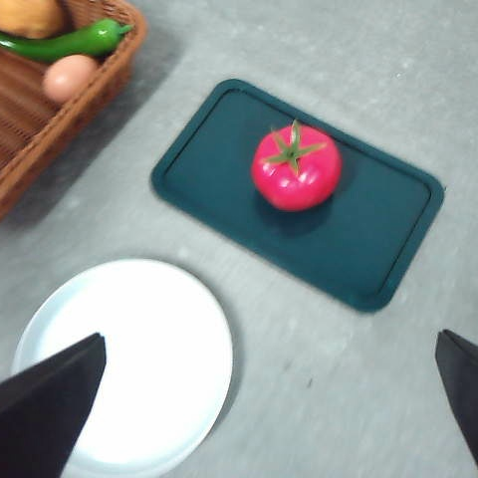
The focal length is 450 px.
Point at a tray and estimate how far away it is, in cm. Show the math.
Position in the image: (382, 250)
Endpoints: (183, 128), (414, 253)
Span in the image = sqrt((414 - 183)^2 + (253 - 128)^2) = 263 px
Physical span: about 26.5 cm
Depth = focal length * physical span / span in the image = 450 * 26.5 / 263 = 45.3 cm
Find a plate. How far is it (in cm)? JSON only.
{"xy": [134, 369], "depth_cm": 39.7}
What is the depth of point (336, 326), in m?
0.411
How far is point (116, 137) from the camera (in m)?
0.474
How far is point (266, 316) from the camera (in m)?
0.414
